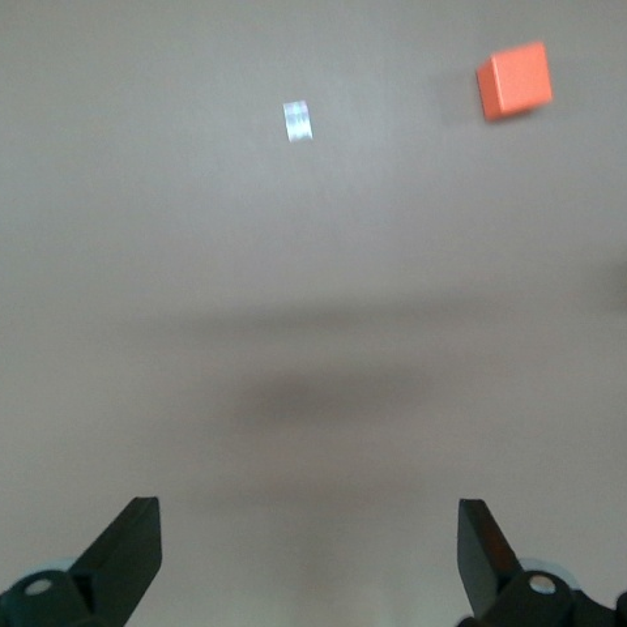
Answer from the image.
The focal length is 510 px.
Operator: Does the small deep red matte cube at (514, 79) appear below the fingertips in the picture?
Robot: No.
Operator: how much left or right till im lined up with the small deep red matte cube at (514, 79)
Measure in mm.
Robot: In the left-right direction, the small deep red matte cube at (514, 79) is displaced from the claw by 167 mm right.
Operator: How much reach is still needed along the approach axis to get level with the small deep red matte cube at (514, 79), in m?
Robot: Moving straight along its axis, the tool tip reaches the level of the small deep red matte cube at (514, 79) after 0.320 m.
